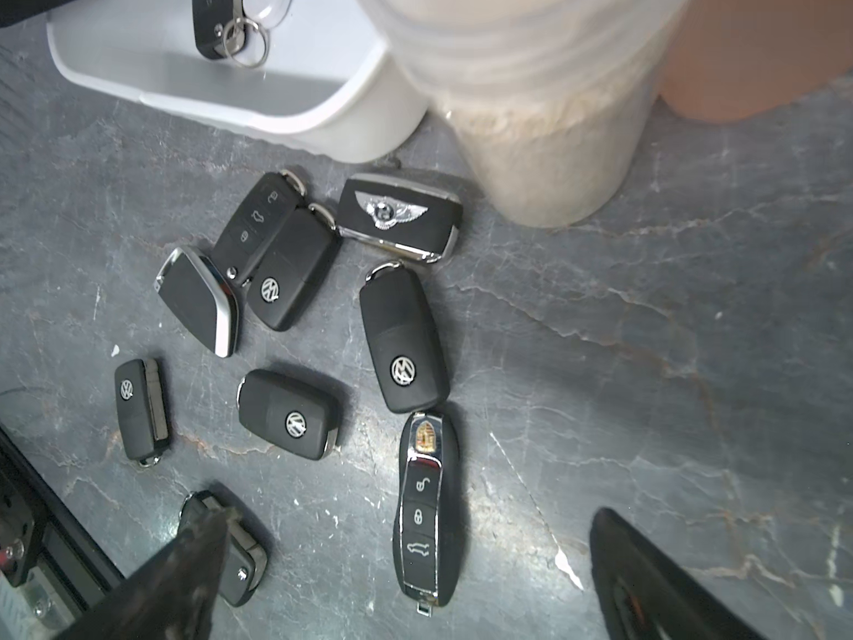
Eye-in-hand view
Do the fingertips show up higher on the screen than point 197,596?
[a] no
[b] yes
[b]

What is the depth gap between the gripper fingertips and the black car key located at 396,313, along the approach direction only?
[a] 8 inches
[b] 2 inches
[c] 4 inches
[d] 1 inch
[c]

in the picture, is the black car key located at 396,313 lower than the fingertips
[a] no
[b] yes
[a]

